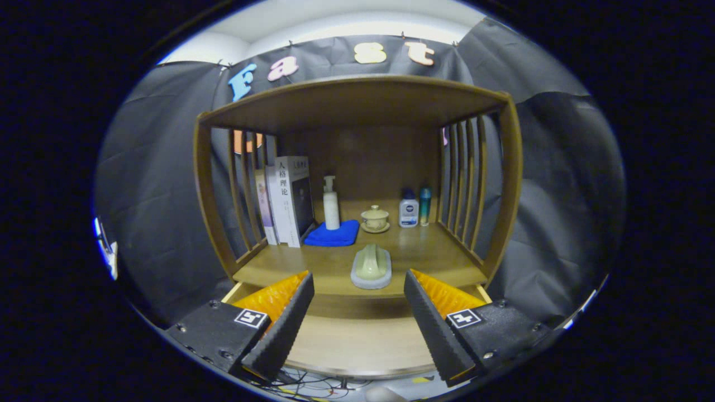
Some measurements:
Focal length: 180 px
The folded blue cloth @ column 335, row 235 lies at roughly 19.9 inches from the camera.
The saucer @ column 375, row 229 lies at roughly 20.8 inches from the camera.
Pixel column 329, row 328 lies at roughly 11.4 inches from the camera.
